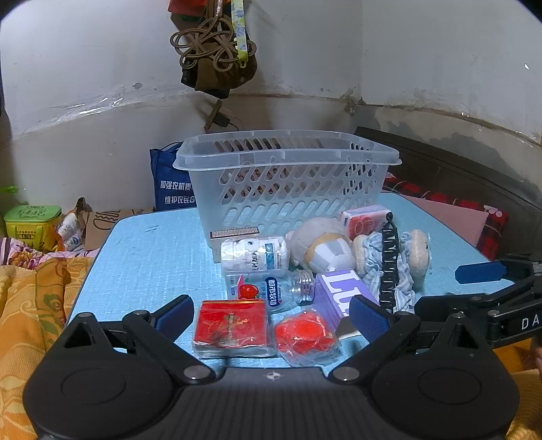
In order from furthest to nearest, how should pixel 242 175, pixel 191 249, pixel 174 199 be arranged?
pixel 174 199
pixel 191 249
pixel 242 175

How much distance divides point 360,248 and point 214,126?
939 mm

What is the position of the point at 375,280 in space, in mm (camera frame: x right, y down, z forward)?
(100, 39, 224)

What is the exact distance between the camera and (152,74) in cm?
77.2

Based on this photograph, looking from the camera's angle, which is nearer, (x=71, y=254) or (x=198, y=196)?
(x=198, y=196)

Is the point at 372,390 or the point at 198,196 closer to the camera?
the point at 372,390

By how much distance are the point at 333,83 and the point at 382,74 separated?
293mm

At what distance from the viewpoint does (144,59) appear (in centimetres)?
72.0

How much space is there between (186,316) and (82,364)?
7.7cm

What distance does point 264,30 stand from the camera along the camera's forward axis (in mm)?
868

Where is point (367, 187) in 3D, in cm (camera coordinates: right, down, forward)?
(12.4, -6.7, 30.4)

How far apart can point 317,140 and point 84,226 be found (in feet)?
3.202

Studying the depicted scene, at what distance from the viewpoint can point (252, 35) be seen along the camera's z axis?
2.828 feet

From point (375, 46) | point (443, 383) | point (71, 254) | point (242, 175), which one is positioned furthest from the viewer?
point (375, 46)

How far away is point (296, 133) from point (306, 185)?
0.178m

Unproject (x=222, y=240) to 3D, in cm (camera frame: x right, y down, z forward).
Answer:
(-5.3, 0.0, 27.8)

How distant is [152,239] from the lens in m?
0.345

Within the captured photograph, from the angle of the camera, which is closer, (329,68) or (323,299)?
(323,299)

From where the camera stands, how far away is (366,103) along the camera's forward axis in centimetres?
123.3

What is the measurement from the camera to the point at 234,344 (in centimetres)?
17.5

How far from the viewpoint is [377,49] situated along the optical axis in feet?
3.351

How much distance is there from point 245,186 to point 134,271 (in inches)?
6.80

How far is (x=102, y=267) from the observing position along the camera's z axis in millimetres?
281
